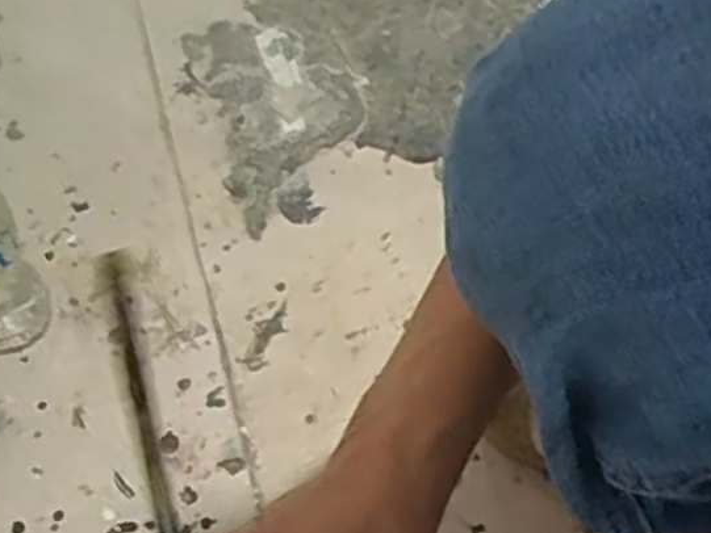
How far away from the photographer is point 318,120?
772mm

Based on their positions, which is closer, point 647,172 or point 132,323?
point 647,172

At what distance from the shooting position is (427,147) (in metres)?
0.762

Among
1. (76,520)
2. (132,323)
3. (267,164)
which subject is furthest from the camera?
(267,164)

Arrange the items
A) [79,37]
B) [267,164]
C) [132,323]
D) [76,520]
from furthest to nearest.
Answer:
1. [79,37]
2. [267,164]
3. [132,323]
4. [76,520]

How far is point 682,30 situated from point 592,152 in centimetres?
3.3

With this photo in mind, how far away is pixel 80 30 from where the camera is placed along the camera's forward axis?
33.35 inches

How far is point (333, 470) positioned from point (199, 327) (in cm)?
36.2

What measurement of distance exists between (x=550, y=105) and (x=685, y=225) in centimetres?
4.4

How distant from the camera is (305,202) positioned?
0.728 m

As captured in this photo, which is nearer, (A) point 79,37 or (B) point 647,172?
(B) point 647,172

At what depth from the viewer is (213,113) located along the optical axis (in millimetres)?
783

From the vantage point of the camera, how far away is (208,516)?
0.584 meters

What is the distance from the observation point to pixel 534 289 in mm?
216

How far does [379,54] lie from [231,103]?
5.52 inches

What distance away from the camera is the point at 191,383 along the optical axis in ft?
2.100

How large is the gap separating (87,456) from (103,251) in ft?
0.549

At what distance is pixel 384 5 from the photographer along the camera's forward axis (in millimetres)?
846

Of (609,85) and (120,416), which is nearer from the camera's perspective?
(609,85)

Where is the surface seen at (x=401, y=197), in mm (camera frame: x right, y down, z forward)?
(36, -54, 738)

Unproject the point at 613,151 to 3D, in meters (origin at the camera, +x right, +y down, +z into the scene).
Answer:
(0.055, -0.024, 0.200)

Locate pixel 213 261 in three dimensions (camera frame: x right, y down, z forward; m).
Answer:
(-0.107, -0.003, 0.698)

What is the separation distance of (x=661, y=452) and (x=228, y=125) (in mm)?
595
